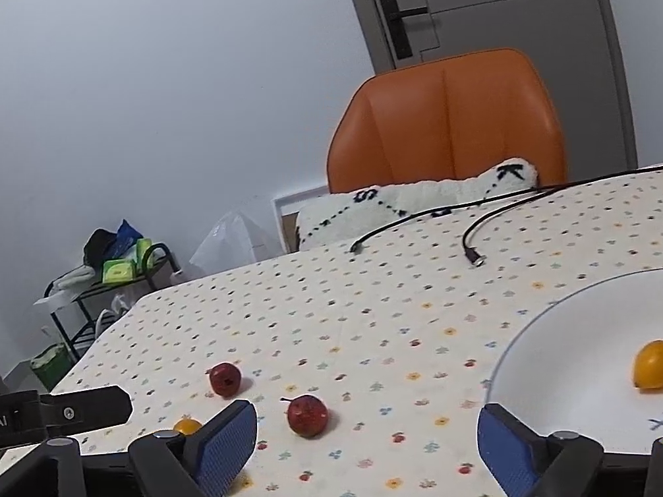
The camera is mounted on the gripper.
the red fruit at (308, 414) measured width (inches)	1.0
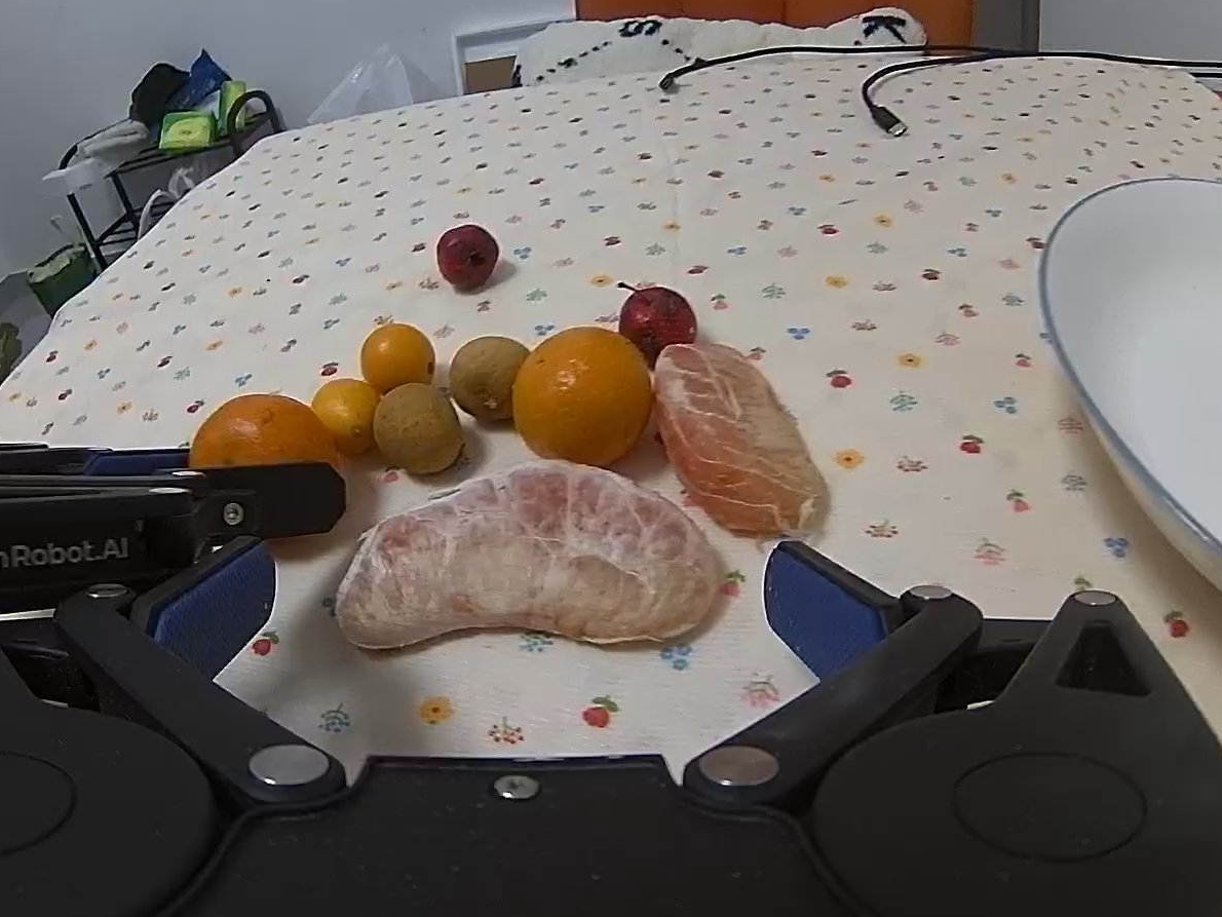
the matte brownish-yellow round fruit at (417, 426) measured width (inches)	1.0
